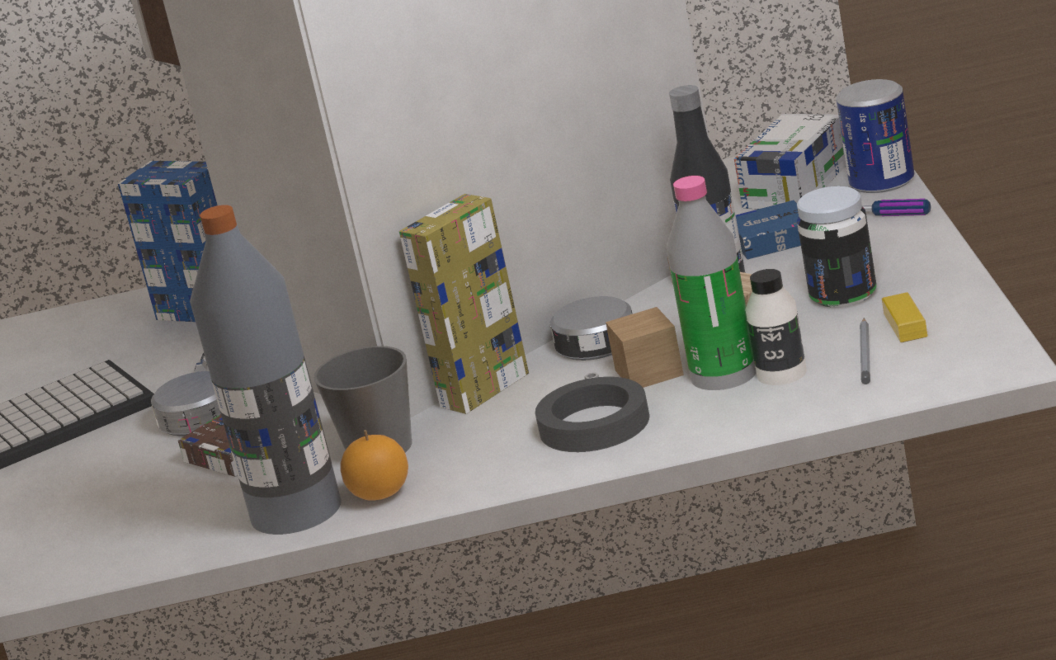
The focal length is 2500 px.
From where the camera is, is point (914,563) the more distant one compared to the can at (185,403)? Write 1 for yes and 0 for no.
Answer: 1
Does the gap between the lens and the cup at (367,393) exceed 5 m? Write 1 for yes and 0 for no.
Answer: 0
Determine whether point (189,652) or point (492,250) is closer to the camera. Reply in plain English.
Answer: Point (492,250) is closer.
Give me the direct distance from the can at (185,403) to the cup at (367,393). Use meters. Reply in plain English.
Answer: Around 0.26 m.
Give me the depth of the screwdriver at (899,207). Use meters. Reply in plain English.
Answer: 2.71 m or so.
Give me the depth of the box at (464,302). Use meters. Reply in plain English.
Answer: It's 2.46 m away.
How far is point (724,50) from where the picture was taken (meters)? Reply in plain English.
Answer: Depth: 3.16 m.
